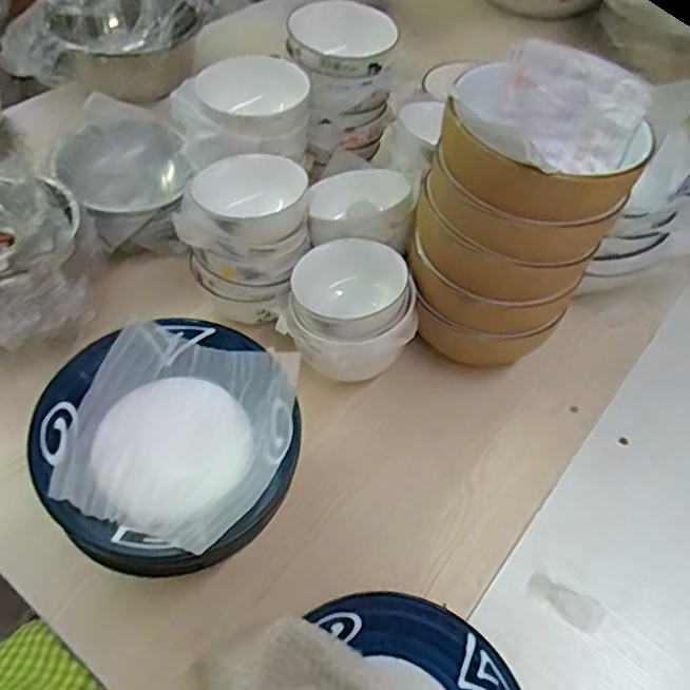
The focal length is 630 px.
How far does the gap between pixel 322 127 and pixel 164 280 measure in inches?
10.28

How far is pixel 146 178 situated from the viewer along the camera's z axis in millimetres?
779

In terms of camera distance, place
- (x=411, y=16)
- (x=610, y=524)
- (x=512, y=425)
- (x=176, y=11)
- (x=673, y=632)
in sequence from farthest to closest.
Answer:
(x=411, y=16) → (x=176, y=11) → (x=512, y=425) → (x=610, y=524) → (x=673, y=632)

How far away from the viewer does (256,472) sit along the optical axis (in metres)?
0.484

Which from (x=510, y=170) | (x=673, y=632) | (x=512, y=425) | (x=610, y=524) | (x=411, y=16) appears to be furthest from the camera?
(x=411, y=16)

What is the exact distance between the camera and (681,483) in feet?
2.013

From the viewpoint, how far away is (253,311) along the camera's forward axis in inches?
26.09

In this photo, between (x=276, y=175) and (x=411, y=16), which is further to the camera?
(x=411, y=16)

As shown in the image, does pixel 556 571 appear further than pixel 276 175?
No

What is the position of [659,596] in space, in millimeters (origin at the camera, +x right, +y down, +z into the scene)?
(270, 216, 543)

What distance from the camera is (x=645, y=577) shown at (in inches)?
21.83

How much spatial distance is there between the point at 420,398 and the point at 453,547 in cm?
16.0

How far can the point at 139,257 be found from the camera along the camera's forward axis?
2.509ft

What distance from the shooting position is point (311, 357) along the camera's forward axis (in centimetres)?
61.4

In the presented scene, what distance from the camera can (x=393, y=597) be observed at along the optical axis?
0.470 m

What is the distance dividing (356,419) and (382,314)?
0.376 feet

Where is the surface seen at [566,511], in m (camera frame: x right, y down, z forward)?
(0.208, 0.156, 0.595)

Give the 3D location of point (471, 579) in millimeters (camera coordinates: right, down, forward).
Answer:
(109, 203, 548)

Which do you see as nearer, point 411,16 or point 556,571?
point 556,571

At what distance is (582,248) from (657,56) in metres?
0.740

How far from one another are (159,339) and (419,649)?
0.318 metres

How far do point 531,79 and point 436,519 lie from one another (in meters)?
0.415

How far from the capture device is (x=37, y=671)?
0.483 metres
